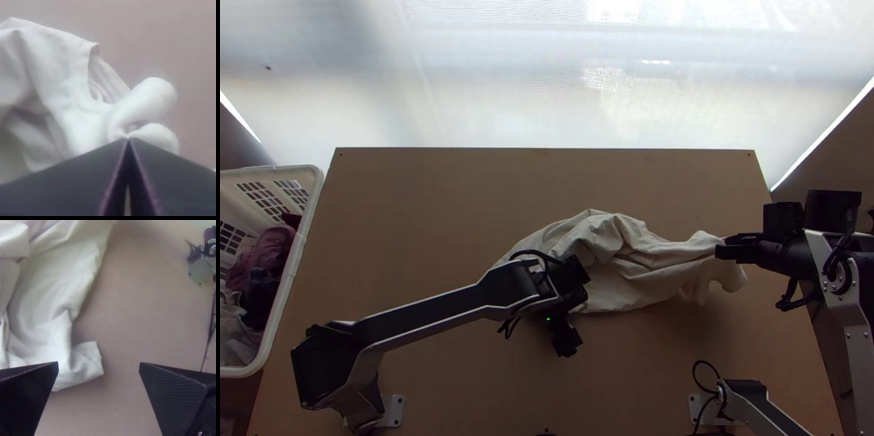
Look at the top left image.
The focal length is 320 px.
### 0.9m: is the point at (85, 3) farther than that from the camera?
no

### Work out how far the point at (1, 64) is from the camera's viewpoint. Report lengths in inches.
12.4

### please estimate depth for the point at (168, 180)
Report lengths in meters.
0.063

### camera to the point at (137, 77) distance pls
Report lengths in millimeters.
373

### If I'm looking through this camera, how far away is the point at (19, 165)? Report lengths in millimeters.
369

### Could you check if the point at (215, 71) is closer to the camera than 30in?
yes

